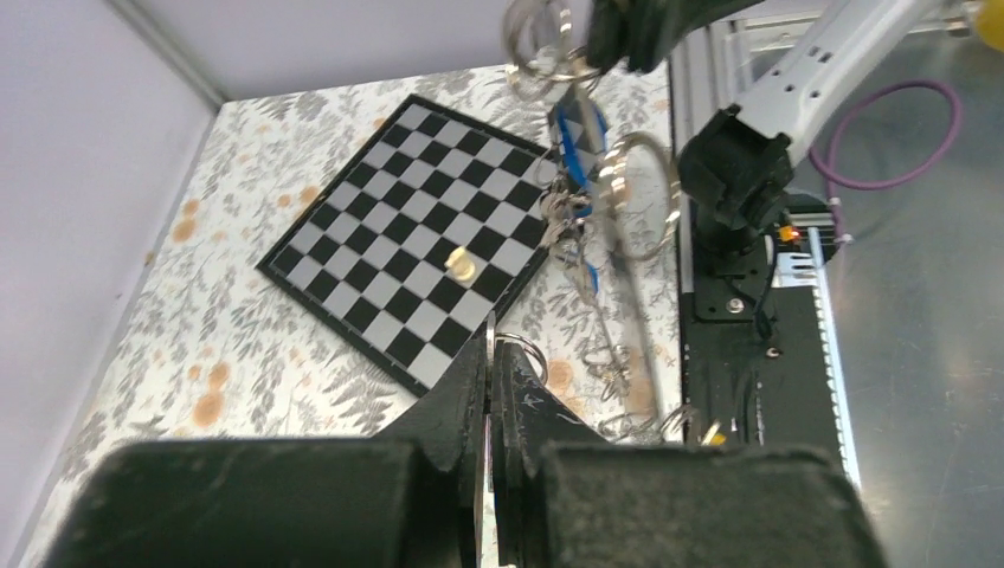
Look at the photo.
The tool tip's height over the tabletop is 349 mm.
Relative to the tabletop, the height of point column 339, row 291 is 21 mm.
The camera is 486 mm above the tabletop.
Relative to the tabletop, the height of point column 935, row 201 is 0 mm.
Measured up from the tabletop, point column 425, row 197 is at 21 mm.
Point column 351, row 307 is 20 mm above the tabletop.
